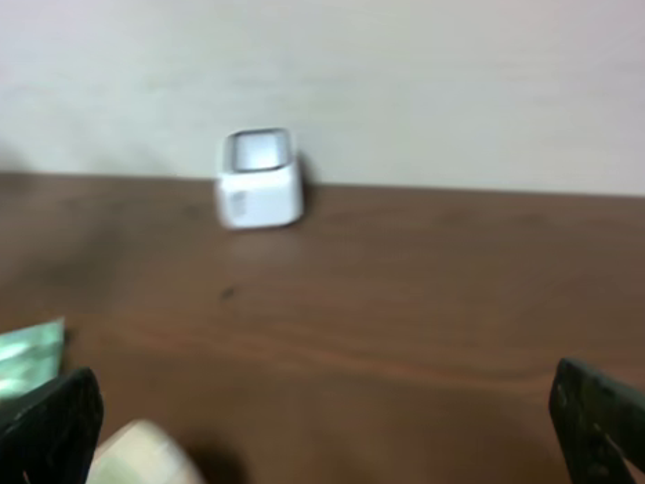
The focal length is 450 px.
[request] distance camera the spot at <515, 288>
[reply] 0.404 m, roughly.
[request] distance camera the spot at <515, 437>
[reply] 0.276 m, roughly.
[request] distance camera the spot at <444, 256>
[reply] 0.456 m, roughly.
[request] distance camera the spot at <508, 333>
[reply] 0.355 m, roughly.
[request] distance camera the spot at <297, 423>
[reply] 0.293 m, roughly.
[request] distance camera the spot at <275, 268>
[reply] 0.455 m, roughly.
